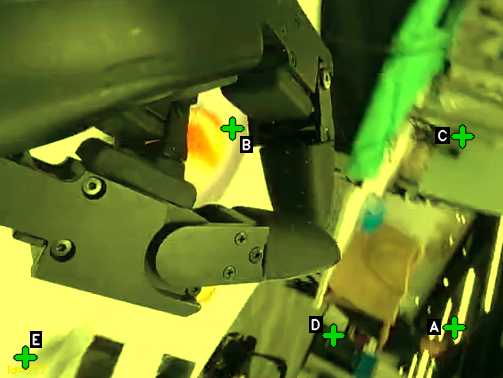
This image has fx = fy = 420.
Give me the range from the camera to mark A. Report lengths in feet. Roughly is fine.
18 ft.
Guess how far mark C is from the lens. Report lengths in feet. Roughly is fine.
5 ft.
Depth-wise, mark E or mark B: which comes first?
Mark E.
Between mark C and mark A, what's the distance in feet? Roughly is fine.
16 ft.
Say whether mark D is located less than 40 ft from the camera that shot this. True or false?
True.
